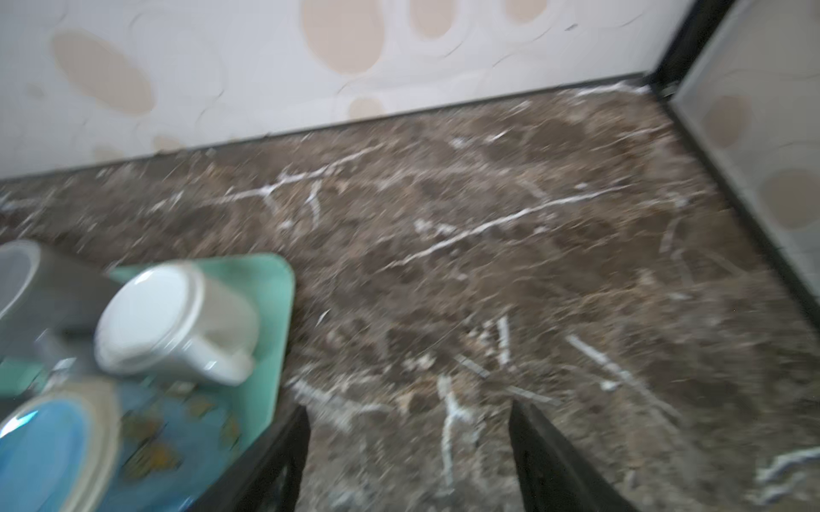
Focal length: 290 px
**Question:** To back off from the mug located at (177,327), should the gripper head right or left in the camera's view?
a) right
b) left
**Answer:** a

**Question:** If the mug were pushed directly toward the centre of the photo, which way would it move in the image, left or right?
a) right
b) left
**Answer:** a

